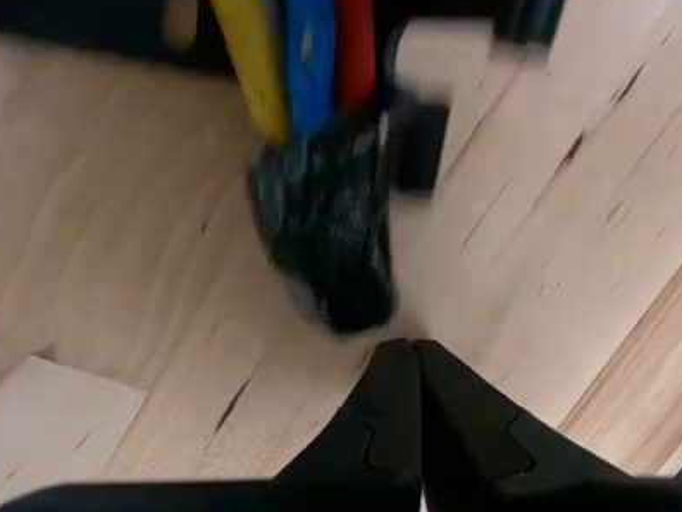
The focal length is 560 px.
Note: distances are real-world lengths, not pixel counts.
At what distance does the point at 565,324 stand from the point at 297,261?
0.062 m

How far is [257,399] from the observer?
9.9cm

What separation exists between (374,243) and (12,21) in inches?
2.12

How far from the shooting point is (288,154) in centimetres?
7.6

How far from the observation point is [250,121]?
0.266 feet

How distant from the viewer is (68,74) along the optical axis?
72 millimetres

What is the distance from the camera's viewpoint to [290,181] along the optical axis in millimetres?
78

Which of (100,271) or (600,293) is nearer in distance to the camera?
(100,271)

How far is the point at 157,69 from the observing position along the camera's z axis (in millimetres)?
75

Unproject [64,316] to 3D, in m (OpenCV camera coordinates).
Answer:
(-0.041, 0.009, 0.084)

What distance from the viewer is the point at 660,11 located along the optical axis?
0.091m

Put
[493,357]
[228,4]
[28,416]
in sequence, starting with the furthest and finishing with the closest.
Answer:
1. [493,357]
2. [28,416]
3. [228,4]

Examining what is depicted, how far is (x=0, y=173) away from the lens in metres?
0.075

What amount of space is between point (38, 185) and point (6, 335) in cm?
2.4

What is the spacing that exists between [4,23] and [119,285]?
0.037m

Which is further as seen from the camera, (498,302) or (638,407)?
(638,407)

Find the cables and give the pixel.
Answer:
(302, 30)

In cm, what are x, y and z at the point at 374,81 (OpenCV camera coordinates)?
(0.5, -2.3, 7.4)
